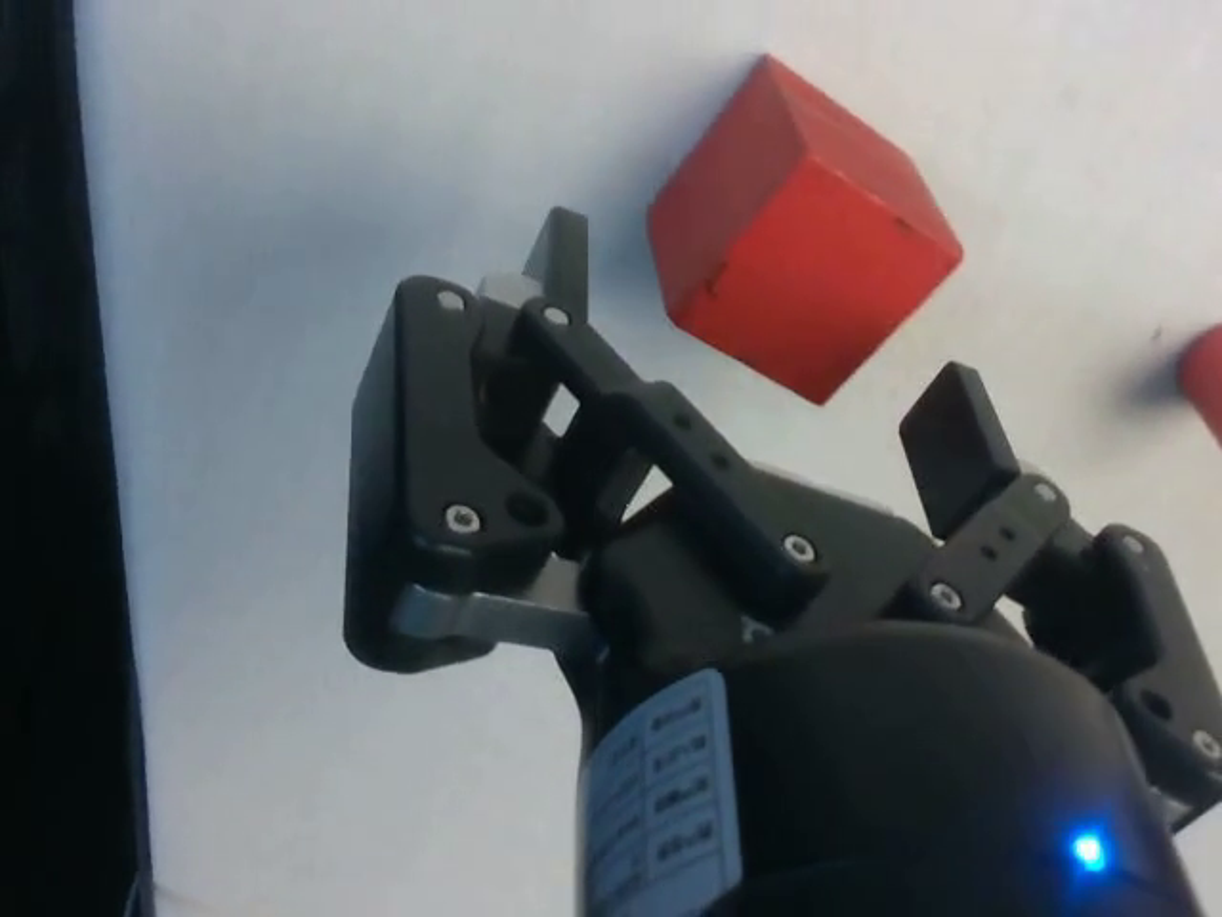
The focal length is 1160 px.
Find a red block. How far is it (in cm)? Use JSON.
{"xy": [799, 237], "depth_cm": 25.4}
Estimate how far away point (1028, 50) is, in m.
0.28
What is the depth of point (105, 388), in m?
0.33
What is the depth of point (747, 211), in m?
0.26
